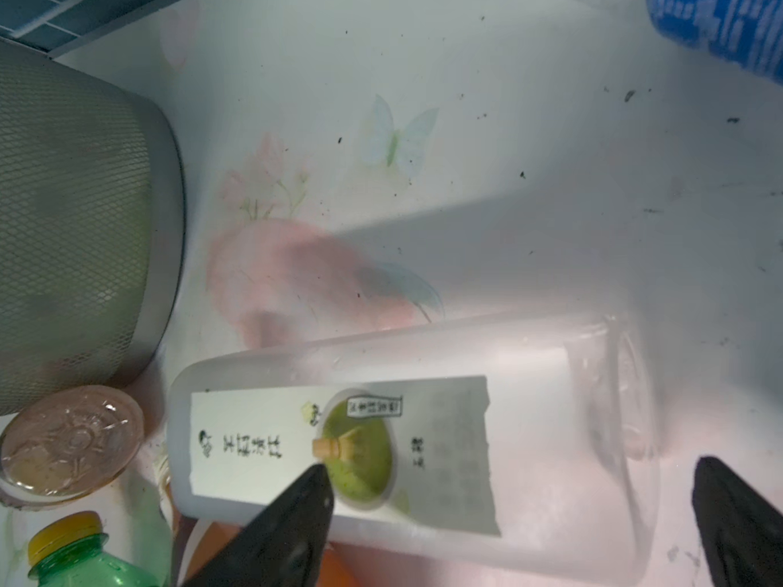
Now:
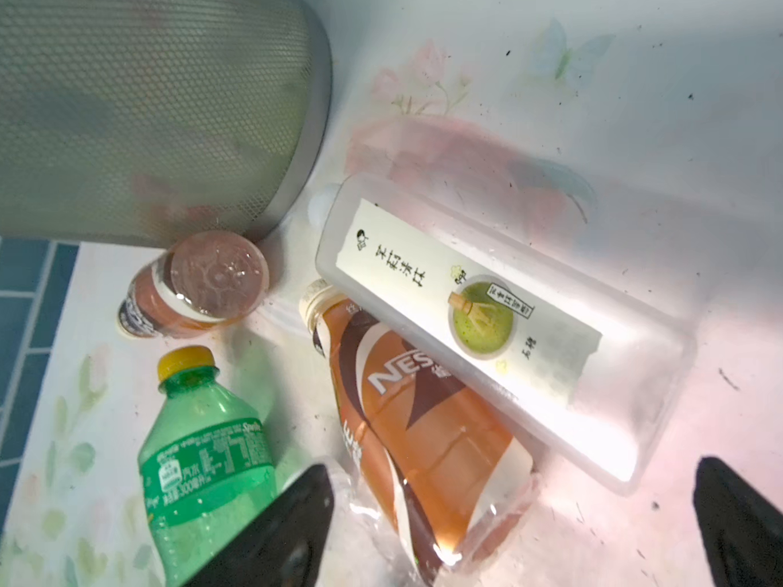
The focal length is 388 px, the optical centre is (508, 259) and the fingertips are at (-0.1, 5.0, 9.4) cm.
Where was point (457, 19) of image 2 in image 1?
[289, 106]
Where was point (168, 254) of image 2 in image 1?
[4, 435]
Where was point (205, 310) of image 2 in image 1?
[54, 490]
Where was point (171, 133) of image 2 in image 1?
out of view
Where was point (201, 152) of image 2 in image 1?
[23, 319]
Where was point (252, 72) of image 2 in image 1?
[82, 213]
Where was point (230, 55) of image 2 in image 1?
[47, 206]
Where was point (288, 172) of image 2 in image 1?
[144, 304]
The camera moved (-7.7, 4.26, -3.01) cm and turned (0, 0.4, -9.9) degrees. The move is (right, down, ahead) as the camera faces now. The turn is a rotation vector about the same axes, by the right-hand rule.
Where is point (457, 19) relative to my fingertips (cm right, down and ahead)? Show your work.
Same point in image 1: (289, 106)
Lens distortion: small
With the camera's turn undone = (289, 106) rotated by (0, -0.4, 9.9) degrees = (315, 70)
Parallax in x = 315 - 457 = -142 px
Pixels from centre = 315 - 508 = -193 px
Depth = (focal length * move right - pixels from centre * move ahead) / parallax = (388 * (-7.7) - (-193) * (-3.01)) / (-142) = (-2987.6 - 580.93) / (-142) = -3568.53 / (-142) = 25.1 cm
Right of the camera: about -3.3 cm
Down from the camera: about -14.6 cm
Offset = (right, down, depth) - fingertips = (-3.3, -14.6, 25.1) - (-0.1, 5.0, 9.4) = (-3.2, -19.6, 15.7) cm
Between the fingers? no
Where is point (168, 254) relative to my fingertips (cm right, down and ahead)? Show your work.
Same point in image 1: (4, 435)
Lens distortion: small
With the camera's turn undone = (4, 435) rotated by (0, -0.4, 9.9) degrees = (-26, 346)
Parallax in x = -26 - 168 = -194 px
Pixels from centre = -26 - 508 = -534 px
Depth = (focal length * move right - pixels from centre * move ahead) / parallax = (388 * (-7.7) - (-534) * (-3.01)) / (-194) = (-2987.6 - 1607.34) / (-194) = -4594.94 / (-194) = 23.7 cm
Right of the camera = (x - centre x) * depth / focal length = (168 - 508) * 23.7 / 388 = -20.8 cm
Down from the camera = (y - centre y) * depth / focal length = (254 - 259) * 23.7 / 388 = -0.3 cm
Offset = (right, down, depth) - fingertips = (-20.8, -0.3, 23.7) - (-0.1, 5.0, 9.4) = (-20.7, -5.3, 14.3) cm
Between the fingers? no
